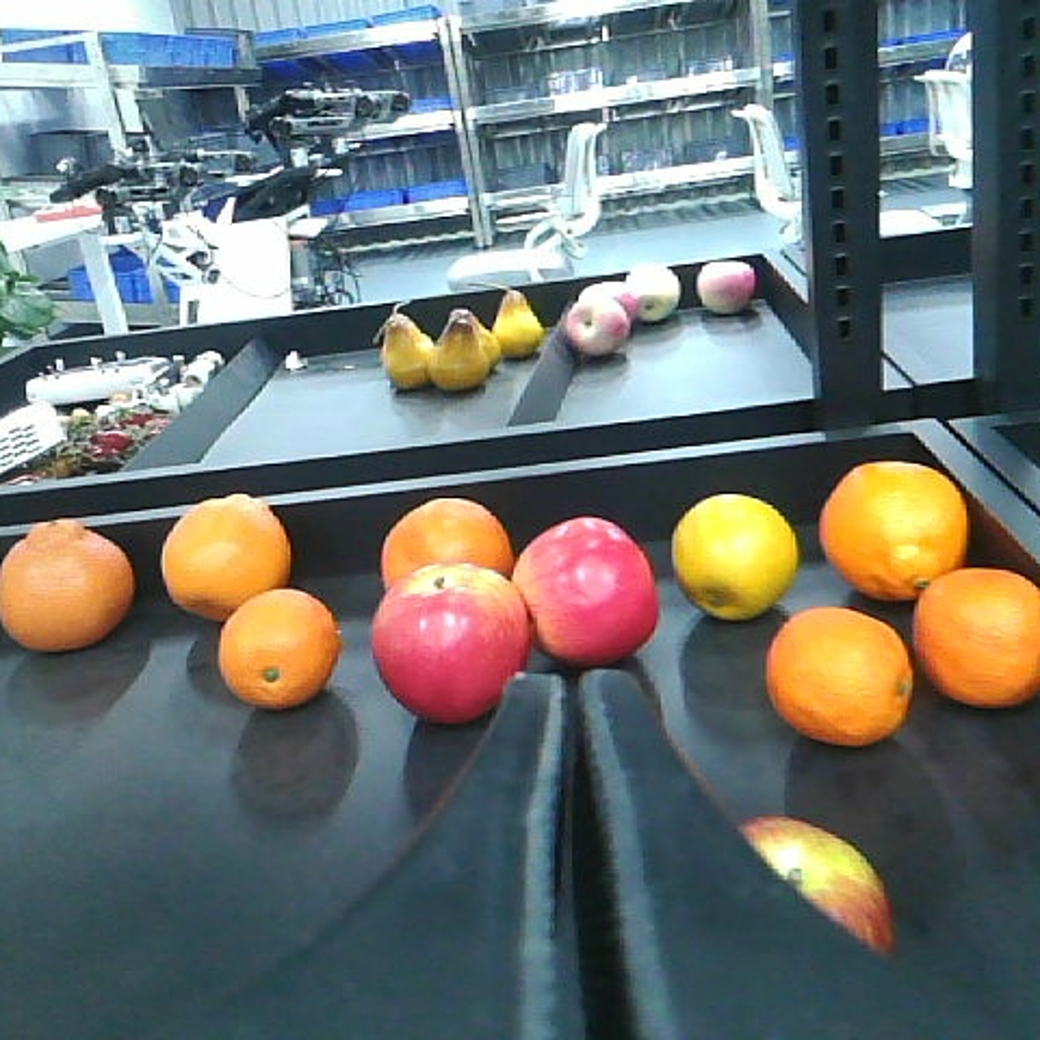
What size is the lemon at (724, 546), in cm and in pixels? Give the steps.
True size ≈ 8.4 cm
Opposite edges: (688, 509), (778, 600)
Size in the image = √((778 - 688)² + (600 - 509)²) = 128 px
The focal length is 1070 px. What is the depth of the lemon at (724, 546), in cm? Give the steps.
Depth = focal length × true size / size in the image = 1070 × 8.4 / 128 = 70.2 cm
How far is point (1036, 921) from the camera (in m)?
0.456
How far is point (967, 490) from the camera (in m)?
0.722
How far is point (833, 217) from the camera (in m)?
0.809
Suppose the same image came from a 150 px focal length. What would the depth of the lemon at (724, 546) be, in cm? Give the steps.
Depth = focal length × true size / size in the image = 150 × 8.4 / 128 = 9.8 cm
